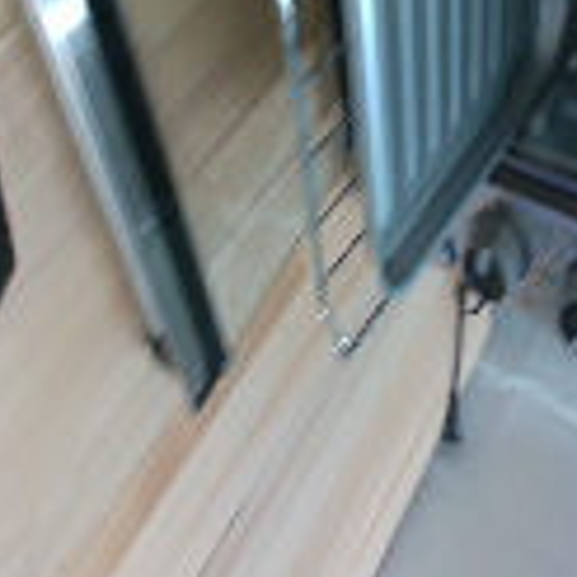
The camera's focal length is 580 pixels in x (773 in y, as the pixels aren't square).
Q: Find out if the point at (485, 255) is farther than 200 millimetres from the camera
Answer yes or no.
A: yes
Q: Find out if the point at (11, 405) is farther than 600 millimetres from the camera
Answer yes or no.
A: no
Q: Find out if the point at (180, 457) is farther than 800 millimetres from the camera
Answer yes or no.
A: no
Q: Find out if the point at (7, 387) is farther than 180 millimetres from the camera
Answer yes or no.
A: yes
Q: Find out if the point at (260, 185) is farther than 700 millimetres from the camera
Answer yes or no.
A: no
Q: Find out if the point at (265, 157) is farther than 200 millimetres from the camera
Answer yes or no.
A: yes
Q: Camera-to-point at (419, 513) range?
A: 741 millimetres
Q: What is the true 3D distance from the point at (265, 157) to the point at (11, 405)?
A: 171 millimetres
